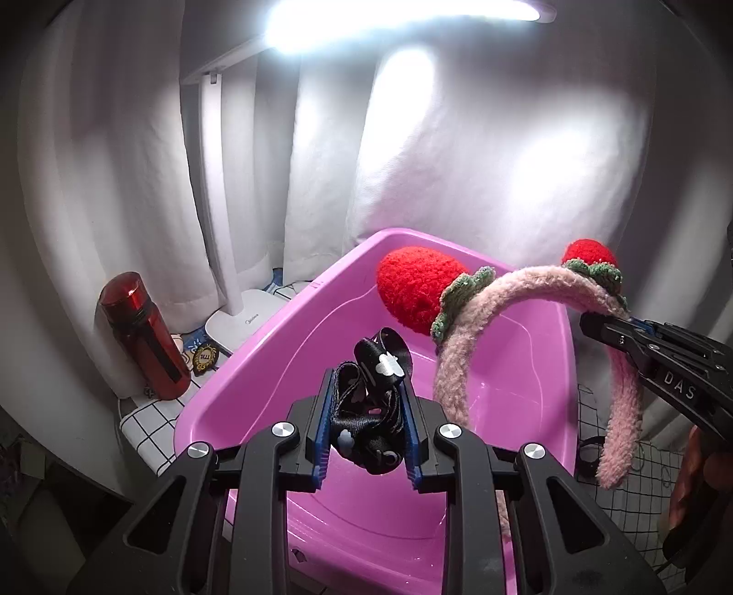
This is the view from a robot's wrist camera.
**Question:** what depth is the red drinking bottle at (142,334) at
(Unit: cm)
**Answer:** 24.5 cm.

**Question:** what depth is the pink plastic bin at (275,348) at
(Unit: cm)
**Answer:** 20.7 cm.

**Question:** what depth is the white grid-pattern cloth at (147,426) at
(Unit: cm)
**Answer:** 25.9 cm.

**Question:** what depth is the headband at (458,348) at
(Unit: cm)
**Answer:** 13.6 cm.

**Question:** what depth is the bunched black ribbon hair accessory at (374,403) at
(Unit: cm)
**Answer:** 11.0 cm.

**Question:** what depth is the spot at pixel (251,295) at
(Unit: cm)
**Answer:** 47.4 cm.

